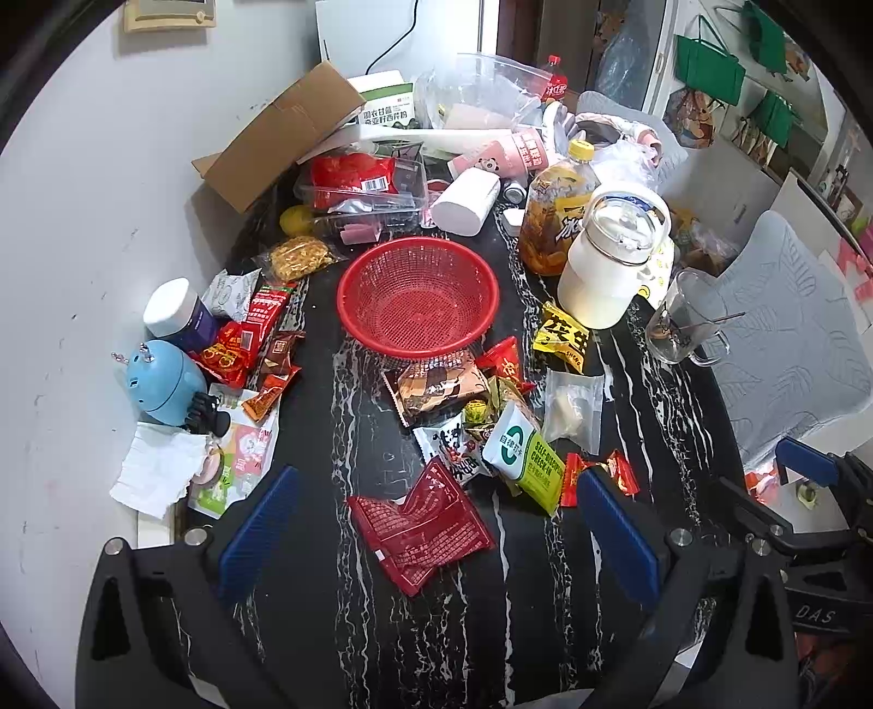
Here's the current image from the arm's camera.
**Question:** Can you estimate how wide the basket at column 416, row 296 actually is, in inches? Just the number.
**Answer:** 7.0

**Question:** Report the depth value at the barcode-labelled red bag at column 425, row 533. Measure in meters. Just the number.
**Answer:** 0.242

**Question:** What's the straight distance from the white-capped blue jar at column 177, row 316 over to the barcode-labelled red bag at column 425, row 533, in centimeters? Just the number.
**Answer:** 35.1

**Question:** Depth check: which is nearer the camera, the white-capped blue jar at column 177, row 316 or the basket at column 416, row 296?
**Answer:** white-capped blue jar

